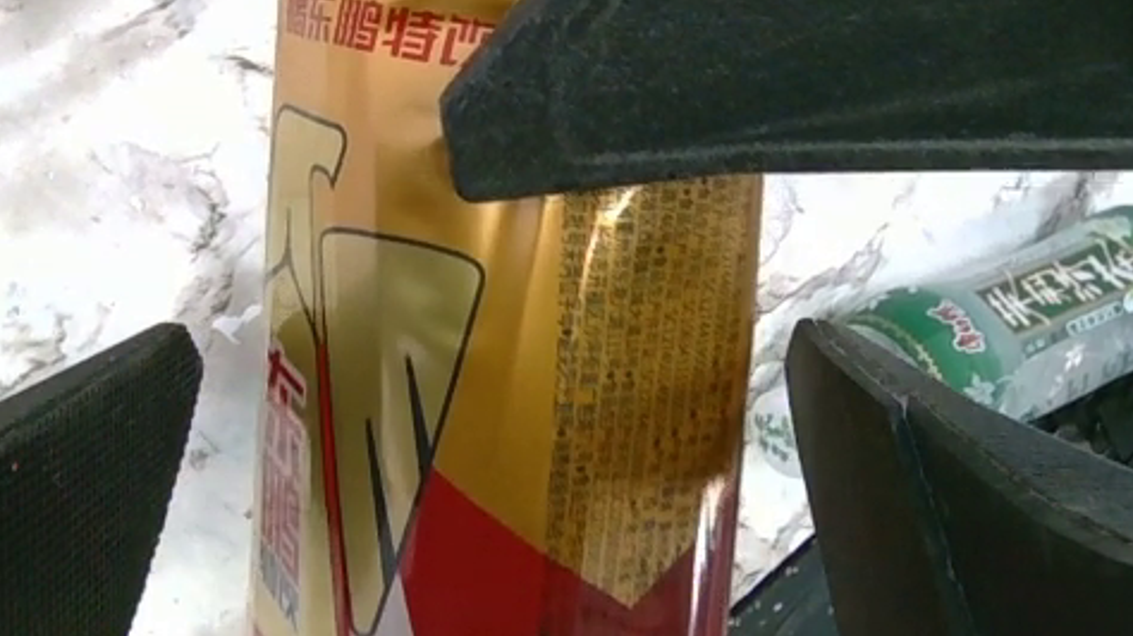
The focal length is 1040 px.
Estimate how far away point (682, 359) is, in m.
0.120
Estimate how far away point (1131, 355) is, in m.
0.396
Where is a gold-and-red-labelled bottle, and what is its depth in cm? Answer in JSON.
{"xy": [498, 462], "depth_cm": 11.5}
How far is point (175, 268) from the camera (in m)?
0.299
